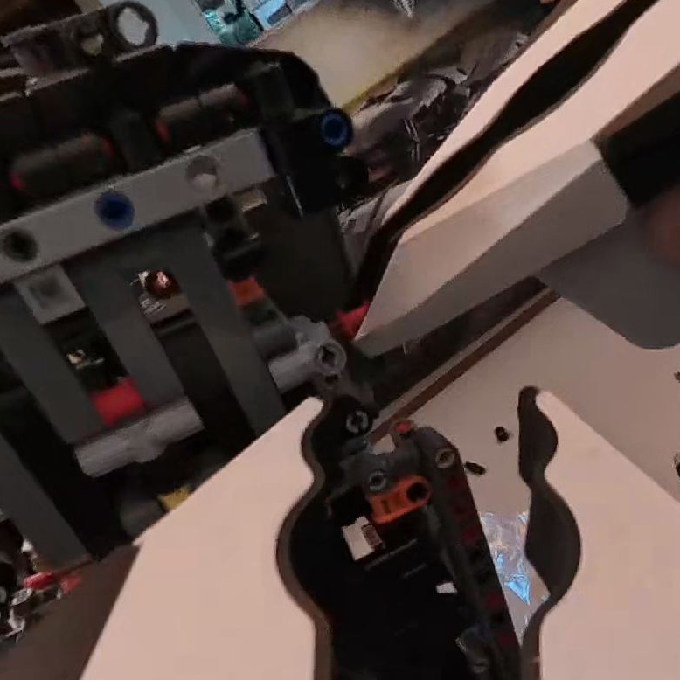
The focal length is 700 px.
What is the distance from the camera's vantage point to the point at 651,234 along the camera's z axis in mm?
133

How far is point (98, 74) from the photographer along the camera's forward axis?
0.429ft

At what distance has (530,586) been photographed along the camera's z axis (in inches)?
12.81

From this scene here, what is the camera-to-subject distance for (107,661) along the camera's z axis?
2.94 inches

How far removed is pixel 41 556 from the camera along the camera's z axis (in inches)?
5.49

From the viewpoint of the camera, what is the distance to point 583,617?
0.241 feet

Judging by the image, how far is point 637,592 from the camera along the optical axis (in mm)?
77
